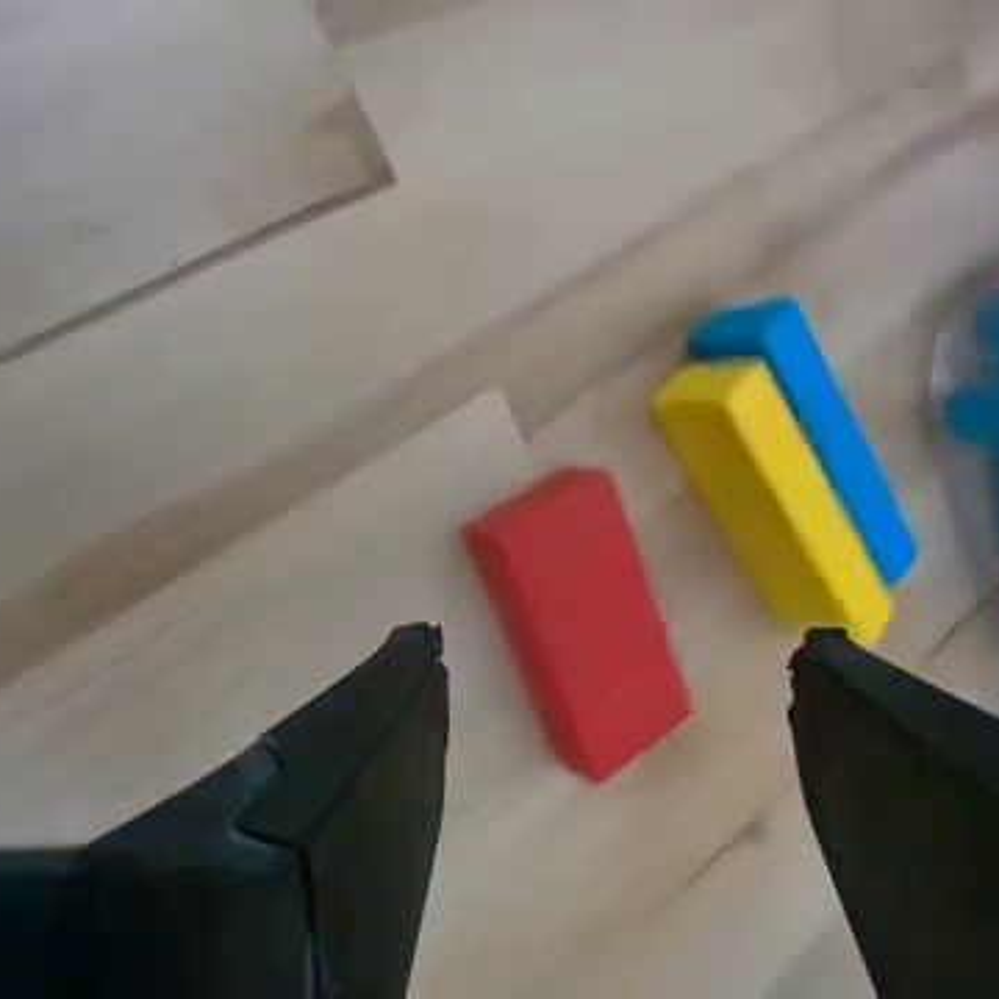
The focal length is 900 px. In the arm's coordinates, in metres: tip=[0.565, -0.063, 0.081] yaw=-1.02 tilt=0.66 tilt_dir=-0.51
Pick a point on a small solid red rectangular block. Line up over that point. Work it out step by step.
Small solid red rectangular block: at (553, 545)
Spot straight below the gripper: (370, 592)
Error right in the picture ≈ 0.034 m
Error up in the picture ≈ 0.009 m
Picture right, in the arm's axes = (cos(yaw), sin(yaw)) = (cos(-1.02), sin(-1.02)) = (0.523, -0.852)
Picture up, in the arm's axes = (-sin(yaw), cos(yaw)) = (0.852, 0.523)
Move = error right × picture right + error up × picture up = 0.034 × (0.523, -0.852) + 0.009 × (0.852, 0.523) = (0.025, -0.024) m
Target = tip + move = (0.565, -0.063) + (0.025, -0.024) = (0.590, -0.087) m
Length of the move = √(0.025² + (-0.024)²) = 0.035 m
Lined up already (within 0.02 m)? 0.035 ≥ 0.02, so no
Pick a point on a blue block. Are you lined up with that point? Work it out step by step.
Blue block: at (750, 331)
Spot straight below the gripper: (370, 592)
Error right in the picture ≈ 0.080 m
Error up in the picture ≈ 0.054 m
Picture right, in the arm's axes = (cos(yaw), sin(yaw)) = (cos(-1.02), sin(-1.02)) = (0.523, -0.852)
Picture up, in the arm's axes = (-sin(yaw), cos(yaw)) = (0.852, 0.523)
Move = error right × picture right + error up × picture up = 0.080 × (0.523, -0.852) + 0.054 × (0.852, 0.523) = (0.088, -0.040) m
Target = tip + move = (0.565, -0.063) + (0.088, -0.040) = (0.653, -0.103) m
Length of the move = √(0.088² + (-0.040)²) = 0.097 m
Lined up (within 0.02 m)? 0.097 ≥ 0.02, so no
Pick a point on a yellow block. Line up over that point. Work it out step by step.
Yellow block: at (720, 406)
Spot straight below the gripper: (370, 592)
Error right in the picture ≈ 0.070 m
Error up in the picture ≈ 0.037 m
Picture right, in the arm's axes = (cos(yaw), sin(yaw)) = (cos(-1.02), sin(-1.02)) = (0.523, -0.852)
Picture up, in the arm's axes = (-sin(yaw), cos(yaw)) = (0.852, 0.523)
Move = error right × picture right + error up × picture up = 0.070 × (0.523, -0.852) + 0.037 × (0.852, 0.523) = (0.068, -0.040) m
Target = tip + move = (0.565, -0.063) + (0.068, -0.040) = (0.633, -0.103) m
Length of the move = √(0.068² + (-0.040)²) = 0.079 m
Lined up already (within 0.02 m)? 0.079 ≥ 0.02, so no
